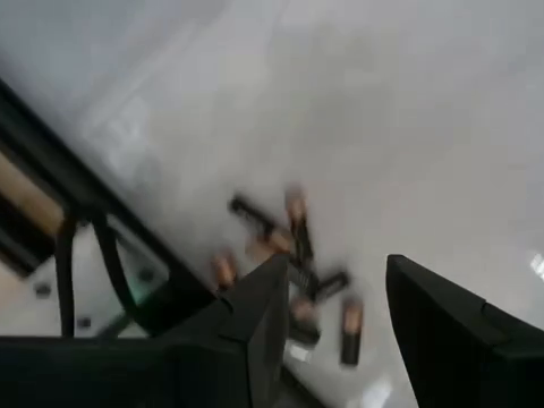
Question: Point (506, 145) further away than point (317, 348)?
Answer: no

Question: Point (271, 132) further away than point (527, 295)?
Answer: no

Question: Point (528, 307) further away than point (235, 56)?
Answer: yes

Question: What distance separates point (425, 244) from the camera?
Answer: approx. 229 millimetres

